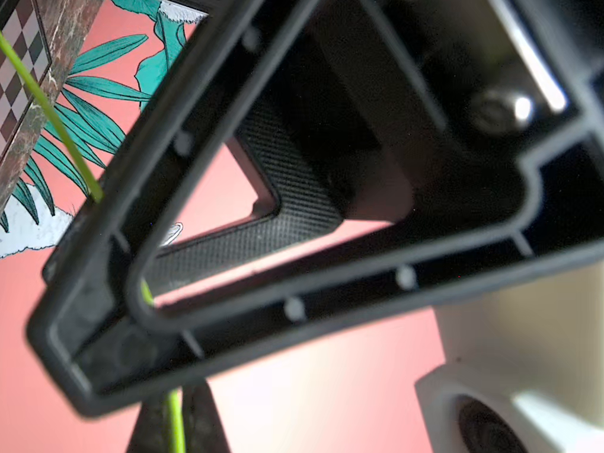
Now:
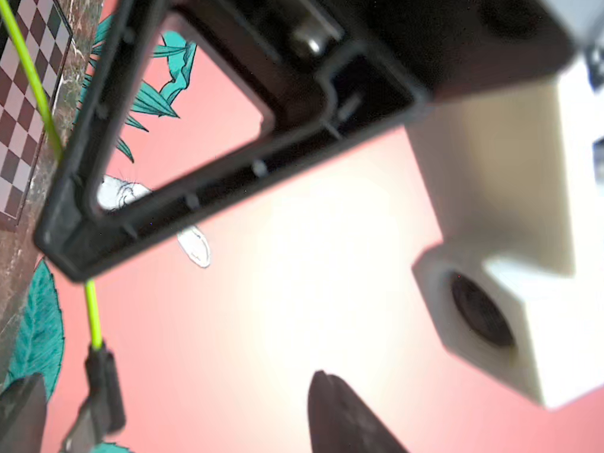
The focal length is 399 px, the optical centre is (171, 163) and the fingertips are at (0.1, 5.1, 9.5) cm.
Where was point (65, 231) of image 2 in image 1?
[85, 324]
